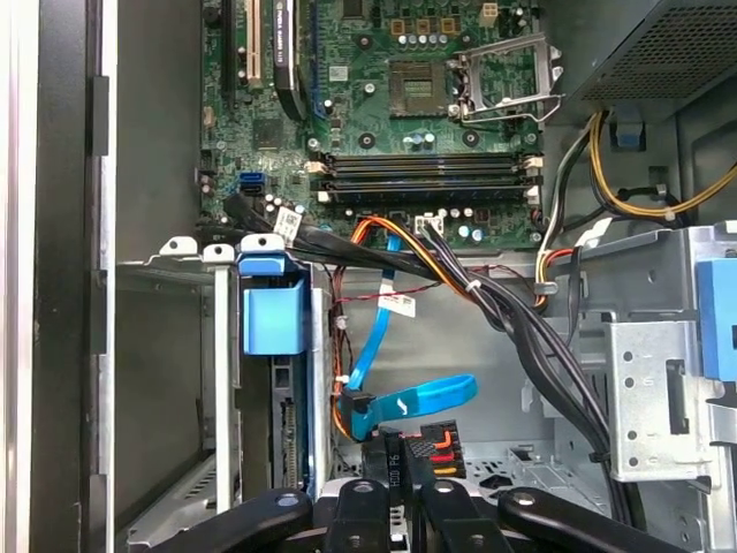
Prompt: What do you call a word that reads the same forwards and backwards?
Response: A palindrome

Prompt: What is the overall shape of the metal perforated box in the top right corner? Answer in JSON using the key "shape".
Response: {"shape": "rectangular box"}

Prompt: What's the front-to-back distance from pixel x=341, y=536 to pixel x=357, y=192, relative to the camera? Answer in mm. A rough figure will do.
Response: 214

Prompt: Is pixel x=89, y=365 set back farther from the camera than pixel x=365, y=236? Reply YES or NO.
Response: NO

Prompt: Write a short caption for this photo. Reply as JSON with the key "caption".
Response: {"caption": "A robot gripper reaching into an open desktop computer case"}

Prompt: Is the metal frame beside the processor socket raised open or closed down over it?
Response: The metal frame is open, swung away from the socket.

